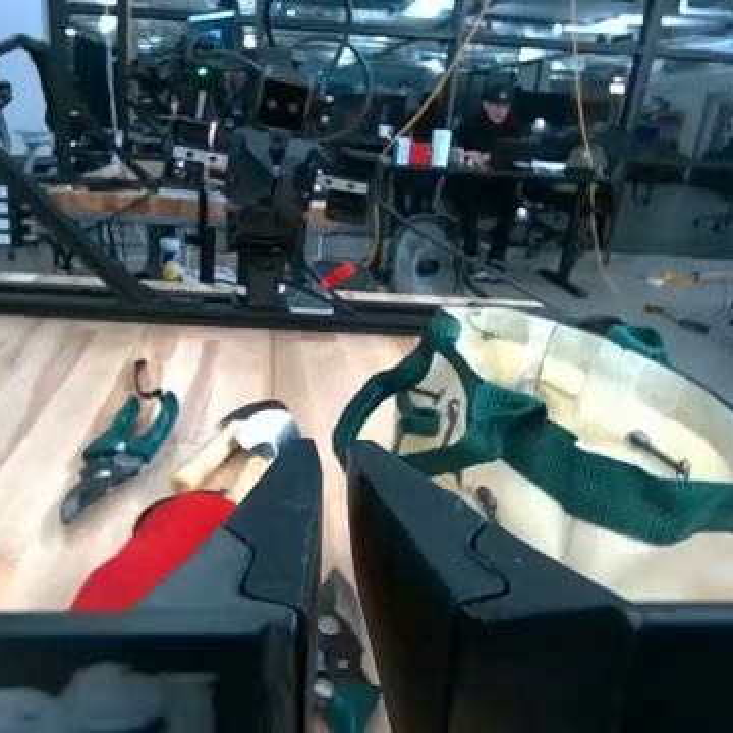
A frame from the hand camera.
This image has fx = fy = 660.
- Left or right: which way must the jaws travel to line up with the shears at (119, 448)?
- left
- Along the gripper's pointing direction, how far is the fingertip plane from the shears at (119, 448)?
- about 308 mm
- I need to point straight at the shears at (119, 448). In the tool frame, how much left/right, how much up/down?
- left 122 mm; down 161 mm
